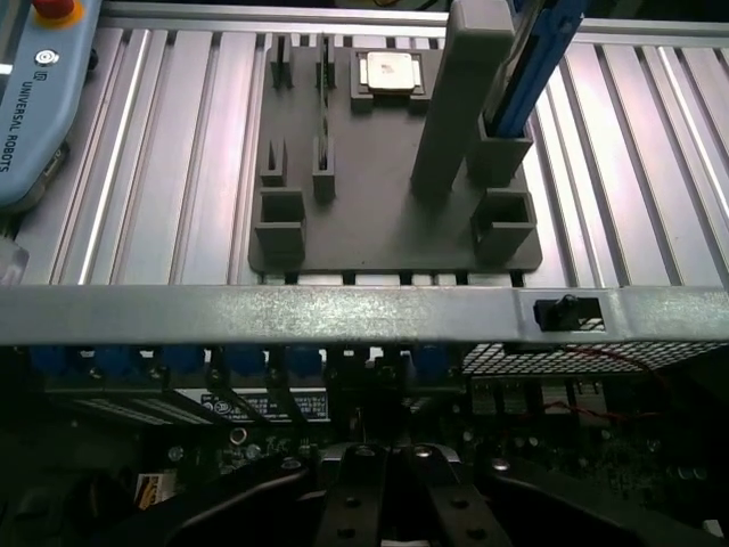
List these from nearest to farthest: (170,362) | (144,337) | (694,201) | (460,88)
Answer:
(144,337), (170,362), (460,88), (694,201)

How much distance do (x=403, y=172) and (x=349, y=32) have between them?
16.9 centimetres

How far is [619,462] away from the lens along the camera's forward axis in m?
0.252

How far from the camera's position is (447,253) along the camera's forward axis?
32.0 centimetres

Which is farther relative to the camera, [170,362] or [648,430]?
[648,430]

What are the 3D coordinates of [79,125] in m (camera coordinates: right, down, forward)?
(-0.228, -0.123, 0.356)

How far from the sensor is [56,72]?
33.7 cm

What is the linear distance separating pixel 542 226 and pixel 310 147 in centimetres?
18.9

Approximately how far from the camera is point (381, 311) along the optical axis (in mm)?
123

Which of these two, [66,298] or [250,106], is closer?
[66,298]

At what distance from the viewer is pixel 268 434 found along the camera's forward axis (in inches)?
9.84

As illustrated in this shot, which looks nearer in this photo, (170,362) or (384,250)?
(170,362)

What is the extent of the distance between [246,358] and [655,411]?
0.246 meters

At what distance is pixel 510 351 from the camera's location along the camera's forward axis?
145 mm

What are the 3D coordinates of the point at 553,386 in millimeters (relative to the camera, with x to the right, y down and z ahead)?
(101, 58, 239)

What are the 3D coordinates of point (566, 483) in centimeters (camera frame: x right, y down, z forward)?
(4.3, 4.3, 9.3)

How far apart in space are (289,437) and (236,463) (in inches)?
1.23

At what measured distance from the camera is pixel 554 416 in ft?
0.775

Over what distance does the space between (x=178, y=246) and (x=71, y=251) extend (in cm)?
7.4

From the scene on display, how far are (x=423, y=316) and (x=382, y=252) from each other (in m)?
0.197

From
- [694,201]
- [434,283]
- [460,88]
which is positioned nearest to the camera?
[460,88]

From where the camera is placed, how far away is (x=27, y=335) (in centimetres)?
11.5

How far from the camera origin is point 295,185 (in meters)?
0.335
